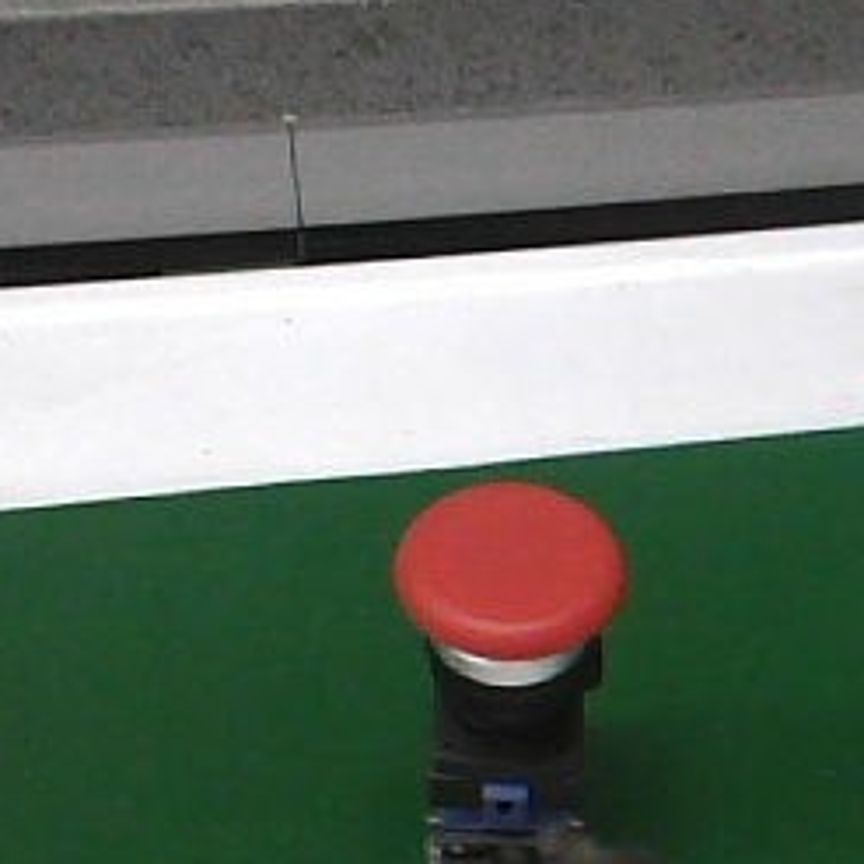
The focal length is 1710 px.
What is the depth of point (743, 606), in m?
0.376
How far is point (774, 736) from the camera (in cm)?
35.2
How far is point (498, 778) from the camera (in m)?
0.307
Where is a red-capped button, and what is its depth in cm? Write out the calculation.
Pixel: (508, 568)
Edge pixels: (397, 571), (624, 571)
Size in pixels = 624 - 397 = 227 px
Actual size ~ 3.7 cm
Distance from the camera = focal length * actual size / size in pixels = 1710 * 3.7 / 227 = 27.9 cm
